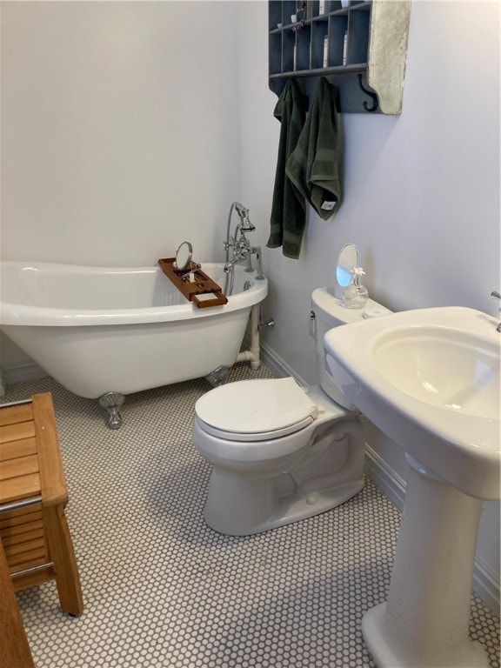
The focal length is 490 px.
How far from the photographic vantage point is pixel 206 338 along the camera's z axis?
2.26 metres

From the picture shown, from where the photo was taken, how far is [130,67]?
2.35 meters

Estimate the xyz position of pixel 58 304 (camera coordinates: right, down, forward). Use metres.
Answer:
(-0.95, -0.14, 2.44)

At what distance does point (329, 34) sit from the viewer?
5.05 feet

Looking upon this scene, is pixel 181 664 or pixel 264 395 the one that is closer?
pixel 181 664

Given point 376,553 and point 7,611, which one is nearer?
point 7,611

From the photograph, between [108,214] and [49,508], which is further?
[108,214]

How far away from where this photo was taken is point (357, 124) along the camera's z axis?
1.67 meters

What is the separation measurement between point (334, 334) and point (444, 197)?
59 cm

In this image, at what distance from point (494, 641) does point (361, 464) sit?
67 centimetres

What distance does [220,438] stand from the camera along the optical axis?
1.55m

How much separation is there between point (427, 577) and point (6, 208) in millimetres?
2314

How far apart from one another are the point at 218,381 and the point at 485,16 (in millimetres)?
1795

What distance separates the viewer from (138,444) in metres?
2.18

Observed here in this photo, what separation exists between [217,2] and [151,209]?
1.04 m

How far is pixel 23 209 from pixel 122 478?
1.38 metres

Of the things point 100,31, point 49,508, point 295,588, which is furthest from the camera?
point 100,31

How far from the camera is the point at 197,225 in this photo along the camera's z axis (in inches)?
108

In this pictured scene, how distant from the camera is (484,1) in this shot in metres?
1.16

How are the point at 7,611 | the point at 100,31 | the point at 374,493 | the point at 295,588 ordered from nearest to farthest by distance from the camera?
the point at 7,611, the point at 295,588, the point at 374,493, the point at 100,31

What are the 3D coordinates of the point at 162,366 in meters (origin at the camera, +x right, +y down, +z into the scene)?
(-0.40, 0.15, 2.25)

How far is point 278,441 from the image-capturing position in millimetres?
1552

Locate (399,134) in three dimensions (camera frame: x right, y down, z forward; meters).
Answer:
(0.45, -0.60, 1.50)
